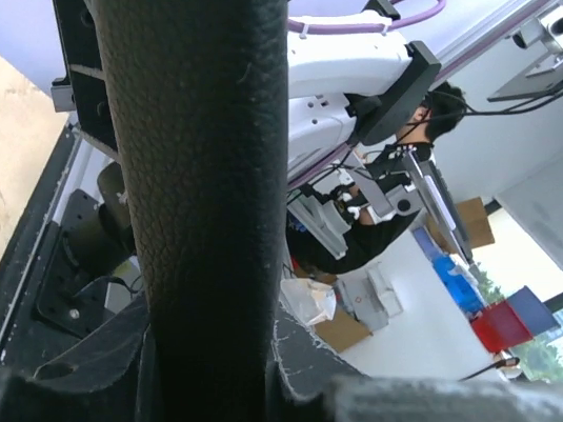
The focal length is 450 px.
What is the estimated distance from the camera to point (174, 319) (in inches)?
3.33

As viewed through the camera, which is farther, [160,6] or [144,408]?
[144,408]

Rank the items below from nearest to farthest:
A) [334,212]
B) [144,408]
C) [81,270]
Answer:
[144,408] < [81,270] < [334,212]

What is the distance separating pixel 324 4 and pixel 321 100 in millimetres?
269

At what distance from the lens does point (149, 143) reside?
6.9 cm

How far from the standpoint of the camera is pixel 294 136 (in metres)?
0.440

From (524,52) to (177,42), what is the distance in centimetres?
95.7

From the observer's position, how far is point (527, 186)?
3.039 m

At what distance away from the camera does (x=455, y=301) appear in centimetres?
272.3

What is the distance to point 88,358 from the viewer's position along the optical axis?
76 millimetres

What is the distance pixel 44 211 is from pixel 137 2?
49.0 cm

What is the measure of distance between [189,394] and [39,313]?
1.182ft

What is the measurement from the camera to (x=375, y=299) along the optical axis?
2750mm

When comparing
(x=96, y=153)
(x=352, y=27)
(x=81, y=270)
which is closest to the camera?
(x=352, y=27)

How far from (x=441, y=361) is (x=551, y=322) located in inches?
23.26

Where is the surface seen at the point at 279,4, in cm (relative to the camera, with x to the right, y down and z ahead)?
(0.0, -3.0, 6.5)

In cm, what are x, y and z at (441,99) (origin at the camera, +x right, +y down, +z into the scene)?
(24.0, -16.8, 70.0)

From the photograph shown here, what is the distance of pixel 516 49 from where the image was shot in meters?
0.872

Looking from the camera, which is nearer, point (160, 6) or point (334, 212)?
point (160, 6)

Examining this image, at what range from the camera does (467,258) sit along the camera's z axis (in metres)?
0.639

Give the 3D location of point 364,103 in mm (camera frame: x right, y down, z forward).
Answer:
(79, -104, 443)

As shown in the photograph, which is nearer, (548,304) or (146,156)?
(146,156)

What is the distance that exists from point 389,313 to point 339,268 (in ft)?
4.349
